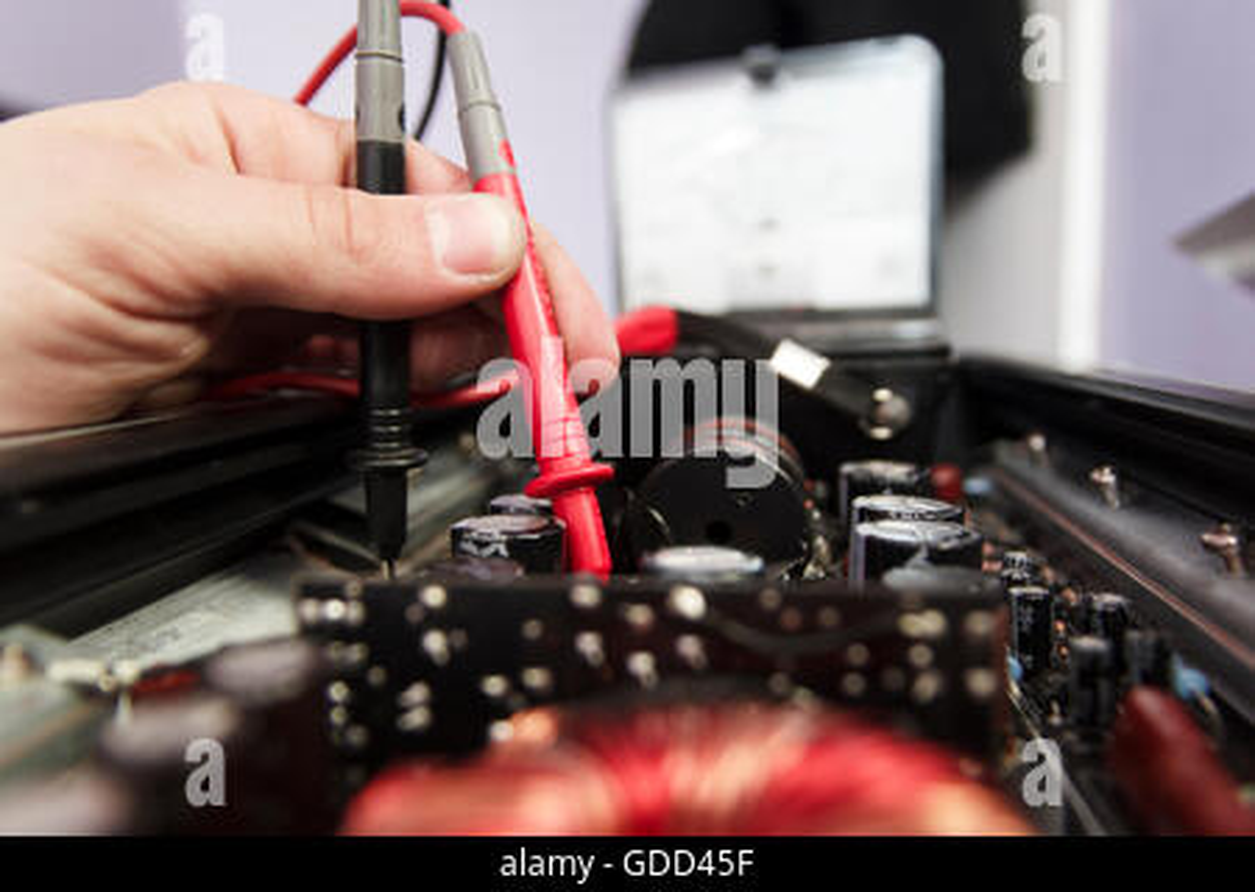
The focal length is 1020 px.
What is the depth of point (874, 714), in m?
0.099
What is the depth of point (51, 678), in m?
0.108
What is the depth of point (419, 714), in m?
0.103
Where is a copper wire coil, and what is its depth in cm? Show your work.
Pixel: (690, 781)
Endpoints: (350, 809), (1002, 798)
Span in pixels = √((1002 − 350)² + (809 − 798)²) = 652 px
True span ≈ 6.5 cm
Depth = focal length × true span ÷ span in pixels = 1020 × 6.5 ÷ 652 = 10.2 cm
